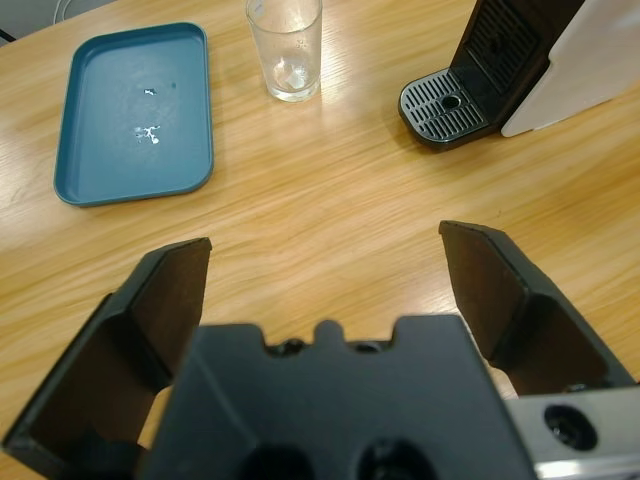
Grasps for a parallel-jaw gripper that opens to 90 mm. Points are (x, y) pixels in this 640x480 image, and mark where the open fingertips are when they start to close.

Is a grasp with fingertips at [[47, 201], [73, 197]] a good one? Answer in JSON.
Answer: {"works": false, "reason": "slips"}

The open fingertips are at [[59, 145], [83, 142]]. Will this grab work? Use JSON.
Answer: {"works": false, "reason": "off_balance"}

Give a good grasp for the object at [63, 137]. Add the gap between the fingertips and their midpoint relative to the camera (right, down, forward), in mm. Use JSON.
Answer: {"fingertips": [[58, 122], [82, 118]], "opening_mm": 29, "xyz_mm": [-299, -162, 339]}

